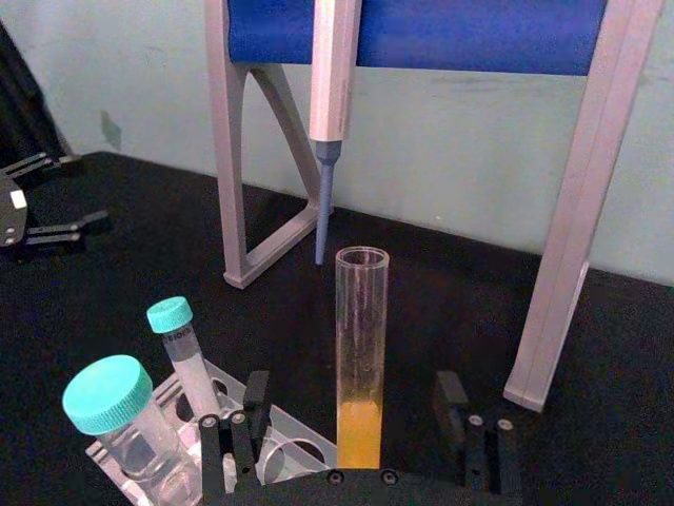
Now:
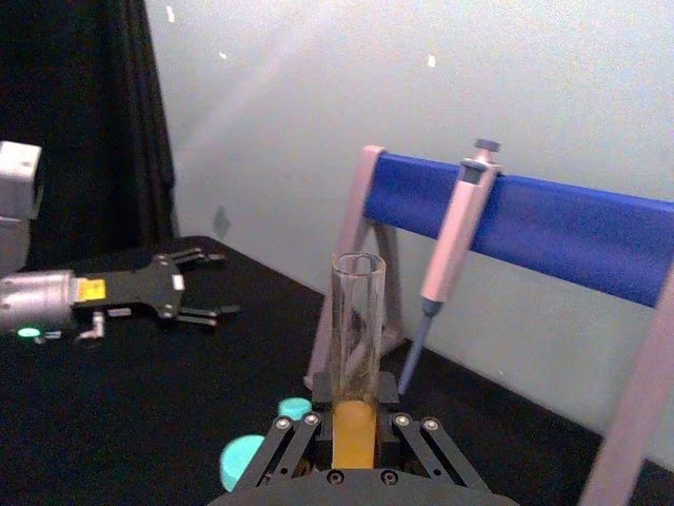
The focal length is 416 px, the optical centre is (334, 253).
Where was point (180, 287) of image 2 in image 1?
[23, 204]
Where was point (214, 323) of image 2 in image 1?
[77, 237]
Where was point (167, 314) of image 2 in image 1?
[10, 240]
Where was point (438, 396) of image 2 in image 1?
hidden
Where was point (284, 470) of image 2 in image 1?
on the gripper
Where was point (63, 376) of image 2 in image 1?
out of view
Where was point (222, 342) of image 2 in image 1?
[129, 258]
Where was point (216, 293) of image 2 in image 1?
[117, 208]
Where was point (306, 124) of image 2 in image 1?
out of view
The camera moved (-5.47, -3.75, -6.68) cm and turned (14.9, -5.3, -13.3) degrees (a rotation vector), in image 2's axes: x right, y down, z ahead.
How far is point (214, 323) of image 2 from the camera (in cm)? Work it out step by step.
Same point in image 1: (77, 237)
Lens distortion: small
Without the rotation = (77, 237) rotated by (-14.9, 5.3, 13.3) degrees = (124, 291)
Shift in x = 124 - 214 = -90 px
Pixels from centre = 124 - 334 = -210 px
Depth = (focal length × move right - pixels from centre × move ahead) / shift = (416 × (-5.47) - (-210) × (-6.68)) / (-90) = (-2275.52 - 1402.8) / (-90) = -3678.32 / (-90) = 40.9 cm
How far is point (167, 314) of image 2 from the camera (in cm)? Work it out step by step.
Same point in image 1: (10, 240)
Lens distortion: small
Without the rotation = (10, 240) rotated by (-14.9, 5.3, 13.3) degrees = (65, 280)
Shift in x = 65 - 167 = -102 px
Pixels from centre = 65 - 334 = -269 px
Depth = (focal length × move right - pixels from centre × move ahead) / shift = (416 × (-5.47) - (-269) × (-6.68)) / (-102) = (-2275.52 - 1796.92) / (-102) = -4072.44 / (-102) = 39.9 cm
